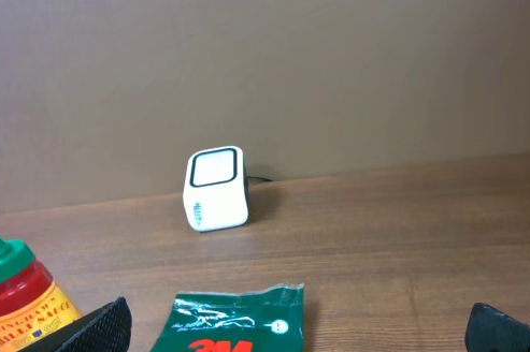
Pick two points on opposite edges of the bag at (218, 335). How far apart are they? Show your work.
Actual size ≈ 13.2 cm
Edges: (160, 335), (302, 335)
Apparent size = 302 - 160 = 142 px
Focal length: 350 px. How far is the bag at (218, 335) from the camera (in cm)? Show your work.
Depth = focal length * actual size / apparent size = 350 * 13.2 / 142 = 32.5 cm
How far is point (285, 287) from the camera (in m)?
0.352
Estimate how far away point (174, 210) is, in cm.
60.0
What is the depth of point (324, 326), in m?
0.325
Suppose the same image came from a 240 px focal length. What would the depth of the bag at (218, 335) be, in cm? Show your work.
Depth = focal length * actual size / apparent size = 240 * 13.2 / 142 = 22.3 cm
